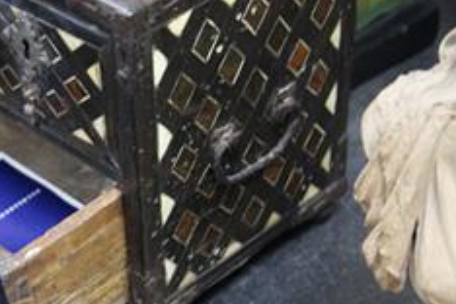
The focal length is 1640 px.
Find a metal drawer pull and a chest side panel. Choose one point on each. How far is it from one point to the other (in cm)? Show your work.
Metal drawer pull: at (28, 57), depth ≈ 112.1 cm
Chest side panel: at (250, 106), depth ≈ 113.1 cm
Offset in the image plane ≈ 15.7 cm
Depth offset = 113.1 - 112.1 = 1.0 cm
Straight-line distance = √(offset in the image plane² + depth offset²) = √(15.7² + 1.0²) = 15.7 cm
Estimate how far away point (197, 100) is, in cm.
109.1
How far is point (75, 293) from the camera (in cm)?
111.4
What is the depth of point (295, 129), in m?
1.17
